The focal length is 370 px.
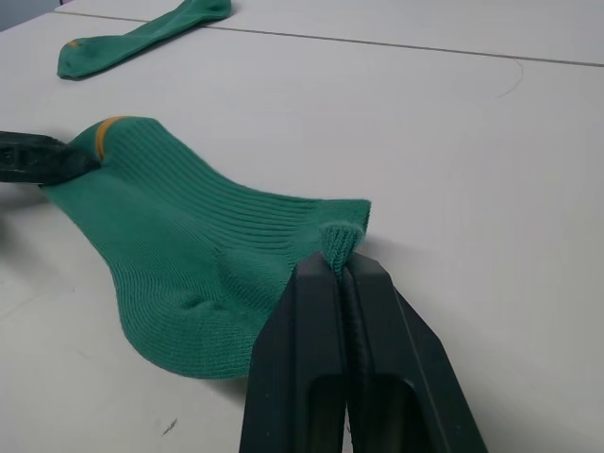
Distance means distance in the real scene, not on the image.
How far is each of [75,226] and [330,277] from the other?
7.08 inches

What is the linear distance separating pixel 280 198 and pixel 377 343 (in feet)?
0.353

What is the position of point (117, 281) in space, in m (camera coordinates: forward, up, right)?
(0.149, -0.023, -0.075)

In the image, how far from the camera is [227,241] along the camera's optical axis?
0.153m

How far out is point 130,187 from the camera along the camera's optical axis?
197 mm

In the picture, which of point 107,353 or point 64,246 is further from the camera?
point 64,246

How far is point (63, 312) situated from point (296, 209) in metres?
0.112

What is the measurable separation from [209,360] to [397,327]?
68 mm

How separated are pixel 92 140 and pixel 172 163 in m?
0.057

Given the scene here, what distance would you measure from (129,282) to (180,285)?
2.4cm

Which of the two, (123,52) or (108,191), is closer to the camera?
(108,191)

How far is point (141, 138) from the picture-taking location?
0.662 feet

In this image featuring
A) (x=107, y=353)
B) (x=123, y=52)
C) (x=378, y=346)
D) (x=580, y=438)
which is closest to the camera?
(x=378, y=346)

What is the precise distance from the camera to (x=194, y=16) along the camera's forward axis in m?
0.381

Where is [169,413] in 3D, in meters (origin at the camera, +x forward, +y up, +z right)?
(0.117, -0.060, -0.042)

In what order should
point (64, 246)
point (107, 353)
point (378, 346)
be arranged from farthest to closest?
point (64, 246)
point (107, 353)
point (378, 346)

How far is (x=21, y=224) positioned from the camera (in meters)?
0.214

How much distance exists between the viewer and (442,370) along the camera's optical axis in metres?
0.060

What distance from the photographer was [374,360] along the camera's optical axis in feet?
0.195

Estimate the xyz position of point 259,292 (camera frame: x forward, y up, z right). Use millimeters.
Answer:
(121, -22, -14)

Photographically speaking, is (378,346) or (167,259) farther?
(167,259)

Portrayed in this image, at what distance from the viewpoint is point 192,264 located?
145 millimetres

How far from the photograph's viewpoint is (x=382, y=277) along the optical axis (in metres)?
0.075
